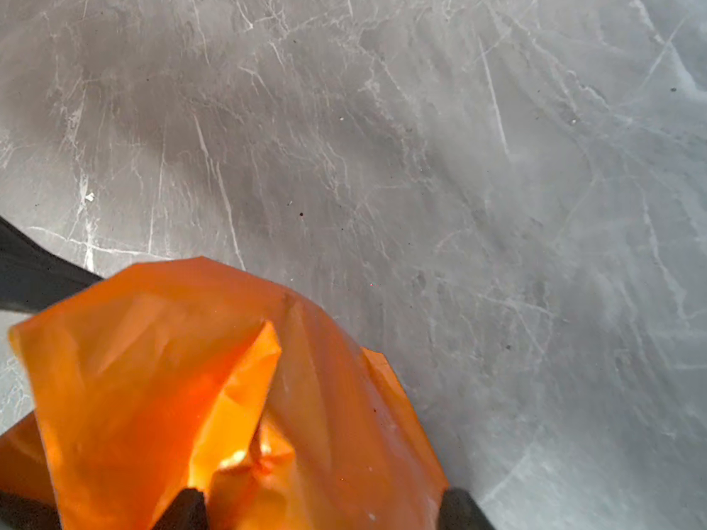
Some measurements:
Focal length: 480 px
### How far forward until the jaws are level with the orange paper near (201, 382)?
0.5 inches

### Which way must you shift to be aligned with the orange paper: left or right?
left

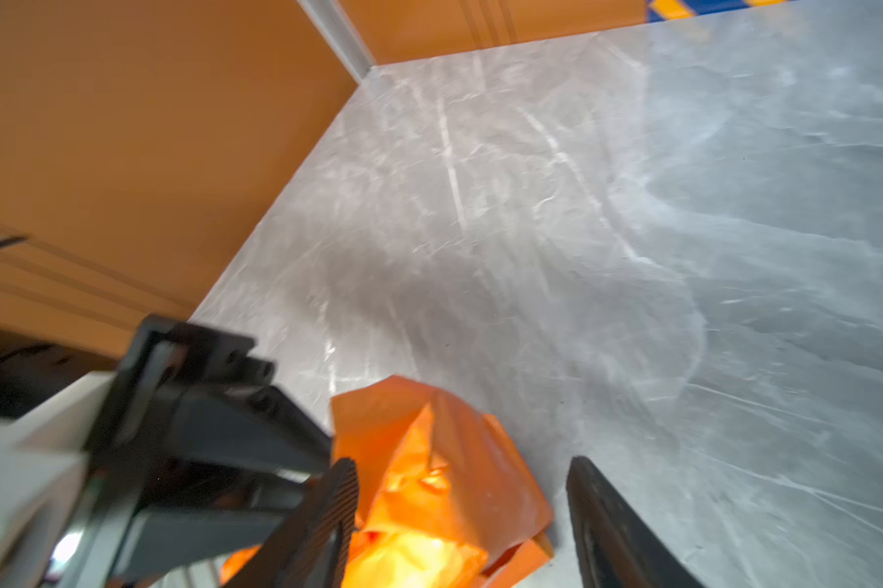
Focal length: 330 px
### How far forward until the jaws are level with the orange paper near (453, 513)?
0.7 inches

